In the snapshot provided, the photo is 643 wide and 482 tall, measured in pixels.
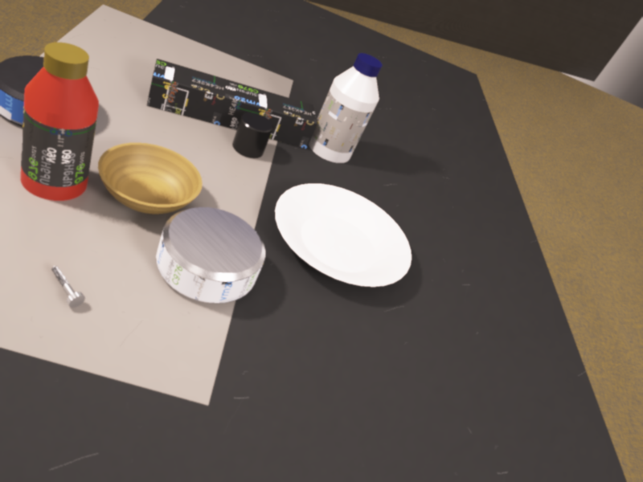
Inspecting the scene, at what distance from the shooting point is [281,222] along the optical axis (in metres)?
0.533

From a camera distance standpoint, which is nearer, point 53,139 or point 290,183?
point 53,139

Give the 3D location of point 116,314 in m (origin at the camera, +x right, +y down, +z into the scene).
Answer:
(-0.150, 0.054, 0.411)

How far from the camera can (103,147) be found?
54.3 cm

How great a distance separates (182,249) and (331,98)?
300 millimetres

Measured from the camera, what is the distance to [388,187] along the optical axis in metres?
0.692

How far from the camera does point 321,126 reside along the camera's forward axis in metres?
0.669

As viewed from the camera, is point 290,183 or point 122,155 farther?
point 290,183

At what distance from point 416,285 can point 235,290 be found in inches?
8.14

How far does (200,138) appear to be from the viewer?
616 mm

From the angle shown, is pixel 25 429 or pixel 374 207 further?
pixel 374 207

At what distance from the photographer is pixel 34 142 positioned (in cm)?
43.4

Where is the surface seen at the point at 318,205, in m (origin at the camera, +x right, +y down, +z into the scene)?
(-0.003, -0.038, 0.592)

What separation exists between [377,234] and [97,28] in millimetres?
447

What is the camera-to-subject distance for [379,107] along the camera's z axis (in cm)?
86.0

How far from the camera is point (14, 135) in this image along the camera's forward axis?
509mm

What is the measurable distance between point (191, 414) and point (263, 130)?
12.96 inches

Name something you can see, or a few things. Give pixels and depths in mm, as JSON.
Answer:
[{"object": "bolt", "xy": [73, 296], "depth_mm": 395}, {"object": "cylinder", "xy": [252, 135], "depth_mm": 604}, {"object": "box", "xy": [228, 102], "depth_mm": 631}, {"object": "bottle", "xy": [59, 125], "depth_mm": 423}]
